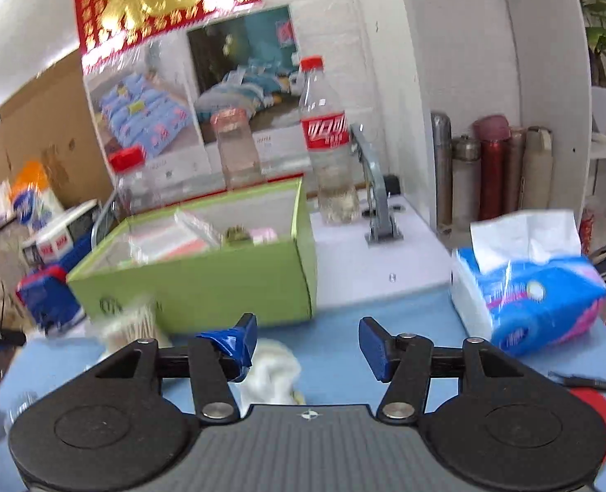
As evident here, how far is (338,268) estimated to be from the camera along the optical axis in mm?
359

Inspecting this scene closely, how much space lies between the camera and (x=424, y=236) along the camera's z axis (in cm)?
37.9

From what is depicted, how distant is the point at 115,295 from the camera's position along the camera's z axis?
11.37 inches

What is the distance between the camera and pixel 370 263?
0.355m

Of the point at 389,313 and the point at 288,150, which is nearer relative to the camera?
the point at 389,313

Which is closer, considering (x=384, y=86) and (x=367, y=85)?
(x=384, y=86)

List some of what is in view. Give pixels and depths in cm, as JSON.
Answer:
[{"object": "white sock", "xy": [272, 374], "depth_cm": 19.5}]

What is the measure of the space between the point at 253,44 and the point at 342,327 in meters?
0.465

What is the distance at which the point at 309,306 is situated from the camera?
0.931 ft

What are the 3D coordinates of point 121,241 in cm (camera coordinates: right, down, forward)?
(-26.9, -0.7, 39.9)

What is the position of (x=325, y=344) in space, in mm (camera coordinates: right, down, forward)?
(21, 92, 278)

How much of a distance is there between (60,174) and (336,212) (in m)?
0.610

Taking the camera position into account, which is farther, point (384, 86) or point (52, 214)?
point (52, 214)

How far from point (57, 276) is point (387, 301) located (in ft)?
1.514

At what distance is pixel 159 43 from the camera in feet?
1.364

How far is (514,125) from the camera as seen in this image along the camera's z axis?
511 mm

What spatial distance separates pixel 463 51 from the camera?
1.464 feet
